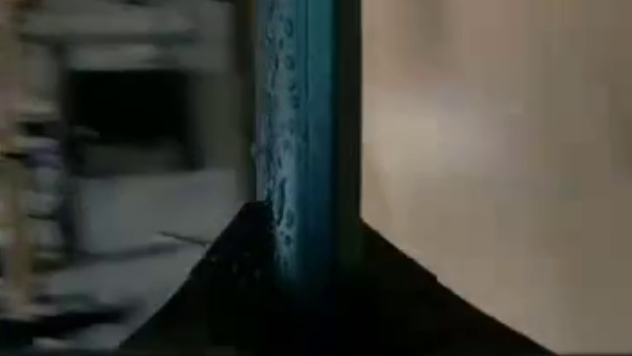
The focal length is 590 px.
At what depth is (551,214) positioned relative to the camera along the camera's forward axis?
263 mm

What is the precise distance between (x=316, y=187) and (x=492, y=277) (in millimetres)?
241

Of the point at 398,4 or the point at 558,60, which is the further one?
the point at 398,4

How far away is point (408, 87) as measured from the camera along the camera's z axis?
1.060ft

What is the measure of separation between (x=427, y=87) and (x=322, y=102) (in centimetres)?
25.2

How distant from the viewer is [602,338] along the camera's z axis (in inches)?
9.93

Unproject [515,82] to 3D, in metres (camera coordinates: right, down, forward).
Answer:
(0.087, -0.043, 0.270)

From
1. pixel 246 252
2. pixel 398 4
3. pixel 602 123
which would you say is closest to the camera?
pixel 246 252

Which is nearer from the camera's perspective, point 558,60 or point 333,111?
point 333,111

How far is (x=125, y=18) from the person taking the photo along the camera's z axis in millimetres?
2858

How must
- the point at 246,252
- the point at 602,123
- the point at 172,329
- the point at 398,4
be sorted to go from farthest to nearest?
the point at 398,4
the point at 602,123
the point at 246,252
the point at 172,329

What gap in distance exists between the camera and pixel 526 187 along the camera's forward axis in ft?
0.890

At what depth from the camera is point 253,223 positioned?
0.094m

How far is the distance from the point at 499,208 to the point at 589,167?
0.157 ft

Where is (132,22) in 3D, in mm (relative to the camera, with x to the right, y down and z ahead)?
(-948, -800, 2874)

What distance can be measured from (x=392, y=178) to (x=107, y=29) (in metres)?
2.816

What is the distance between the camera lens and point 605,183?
24.3cm

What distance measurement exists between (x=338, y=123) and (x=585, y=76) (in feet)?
0.670

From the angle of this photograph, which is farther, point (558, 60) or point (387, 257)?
point (558, 60)

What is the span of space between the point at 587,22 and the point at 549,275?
10.6 centimetres

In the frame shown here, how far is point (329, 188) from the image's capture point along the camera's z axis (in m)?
0.070

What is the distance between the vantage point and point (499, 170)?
0.282 meters

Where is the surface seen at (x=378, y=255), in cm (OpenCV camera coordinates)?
(0.8, 1.1, 8.4)
